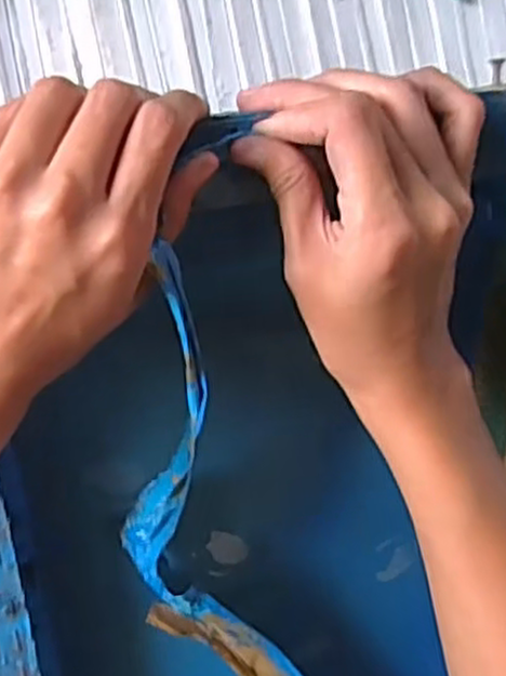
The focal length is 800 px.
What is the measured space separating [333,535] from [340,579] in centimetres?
3.0

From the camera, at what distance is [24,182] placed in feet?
0.80

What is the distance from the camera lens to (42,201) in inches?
9.53

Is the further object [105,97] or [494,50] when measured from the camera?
[494,50]

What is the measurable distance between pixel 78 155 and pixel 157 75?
12.2 cm

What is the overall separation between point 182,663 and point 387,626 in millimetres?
115

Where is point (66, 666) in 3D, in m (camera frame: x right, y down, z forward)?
(-0.095, 0.167, 0.386)

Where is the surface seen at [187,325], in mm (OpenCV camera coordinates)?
(-24, -4, 287)

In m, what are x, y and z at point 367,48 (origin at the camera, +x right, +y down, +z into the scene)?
(0.050, -0.128, 0.380)

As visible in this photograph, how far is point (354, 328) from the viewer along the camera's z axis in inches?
11.53

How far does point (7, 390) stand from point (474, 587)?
19.6 centimetres

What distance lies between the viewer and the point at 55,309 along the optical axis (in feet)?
0.84

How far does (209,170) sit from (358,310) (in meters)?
0.07

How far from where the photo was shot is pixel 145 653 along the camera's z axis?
41.1 centimetres

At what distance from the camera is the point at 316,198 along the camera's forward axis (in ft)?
0.96

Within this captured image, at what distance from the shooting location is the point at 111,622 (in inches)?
15.64

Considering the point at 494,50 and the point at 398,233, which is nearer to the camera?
the point at 398,233

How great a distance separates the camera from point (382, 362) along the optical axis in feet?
0.99

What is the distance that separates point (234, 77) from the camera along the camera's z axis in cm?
36.2

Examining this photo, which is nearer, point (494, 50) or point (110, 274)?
point (110, 274)

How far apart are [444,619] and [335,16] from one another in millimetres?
268
